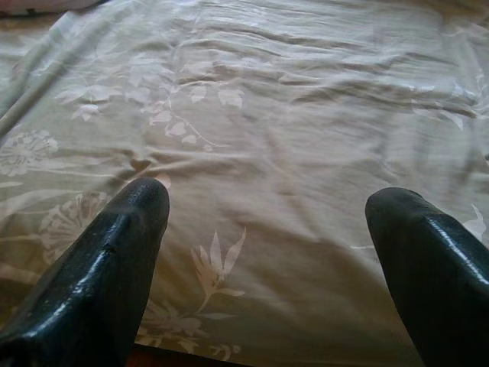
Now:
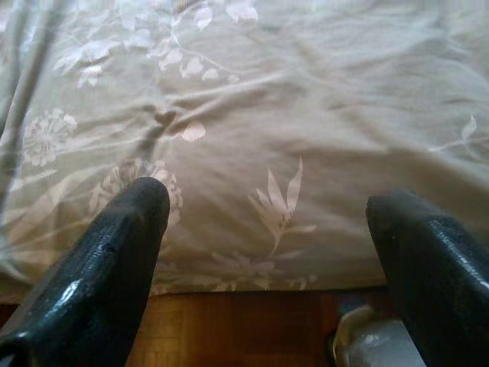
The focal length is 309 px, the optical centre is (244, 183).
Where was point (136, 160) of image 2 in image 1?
[101, 193]
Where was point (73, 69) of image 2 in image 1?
[73, 102]
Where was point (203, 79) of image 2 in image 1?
[182, 141]
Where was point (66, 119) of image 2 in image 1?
[49, 142]
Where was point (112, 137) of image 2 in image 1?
[86, 168]
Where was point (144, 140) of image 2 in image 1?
[114, 178]
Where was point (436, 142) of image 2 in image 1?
[358, 242]
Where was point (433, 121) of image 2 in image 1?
[359, 224]
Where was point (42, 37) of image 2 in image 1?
[55, 70]
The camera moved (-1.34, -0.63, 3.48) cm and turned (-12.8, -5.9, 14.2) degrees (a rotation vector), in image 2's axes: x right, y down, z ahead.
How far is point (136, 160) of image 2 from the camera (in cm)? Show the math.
In image 1: (101, 193)
Lens distortion: small
With the camera's turn undone = (101, 193) rotated by (12.8, 5.9, -14.2) degrees = (135, 155)
Disparity in y = 155 − 160 = -5 px, too small to triangulate
Depth ≈ 27.1 cm
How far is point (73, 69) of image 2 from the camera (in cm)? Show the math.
In image 1: (73, 102)
Lens distortion: small
With the camera's turn undone = (73, 102) rotated by (12.8, 5.9, -14.2) degrees = (79, 73)
Disparity in x = 79 − 73 = 6 px, too small to triangulate
Depth ≈ 32.0 cm
